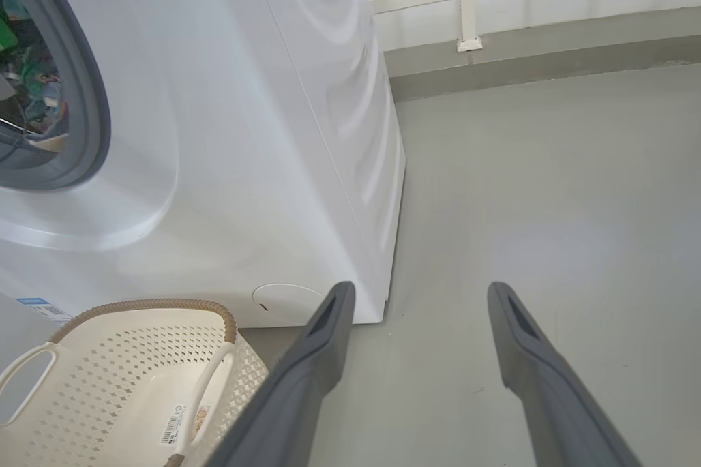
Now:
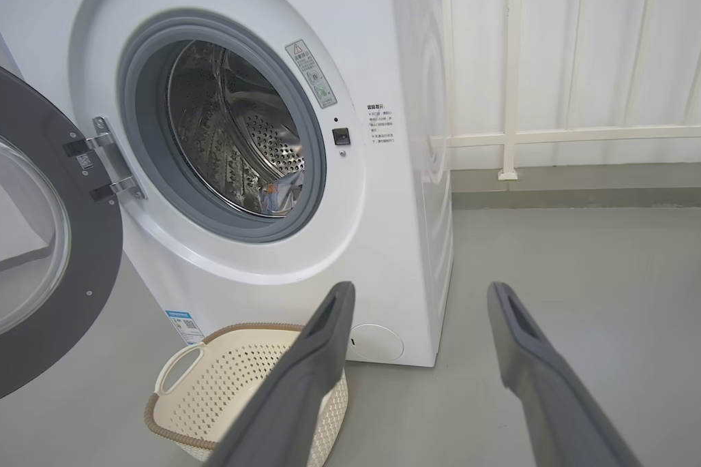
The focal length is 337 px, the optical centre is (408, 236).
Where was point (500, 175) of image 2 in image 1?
[460, 45]
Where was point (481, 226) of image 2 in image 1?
[440, 118]
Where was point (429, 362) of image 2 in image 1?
[374, 317]
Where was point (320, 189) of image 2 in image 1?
[93, 74]
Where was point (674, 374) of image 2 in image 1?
[699, 289]
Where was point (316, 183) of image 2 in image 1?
[76, 62]
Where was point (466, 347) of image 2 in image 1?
[425, 284]
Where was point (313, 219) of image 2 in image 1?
[114, 137]
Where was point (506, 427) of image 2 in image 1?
[483, 394]
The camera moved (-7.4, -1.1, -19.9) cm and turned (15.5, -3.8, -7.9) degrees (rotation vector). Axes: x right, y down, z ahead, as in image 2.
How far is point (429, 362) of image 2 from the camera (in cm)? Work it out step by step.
Same point in image 1: (374, 317)
Lens distortion: small
Without the rotation = (374, 317) rotated by (-15.5, 3.8, 7.9) degrees = (375, 417)
Disparity in y = 417 - 362 = 55 px
Pixels from centre = 417 - 236 = 181 px
Depth = (focal length * move down - pixels from centre * move ahead) / disparity = (337 * (-1.1) - 181 * (-19.9)) / 55 = (-370.7 - (-3601.9)) / 55 = 3231.2 / 55 = 58.7 cm
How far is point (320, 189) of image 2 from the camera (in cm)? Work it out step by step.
Same point in image 1: (93, 74)
Lens distortion: too large to triangulate
Estimated depth ≈ 47.0 cm
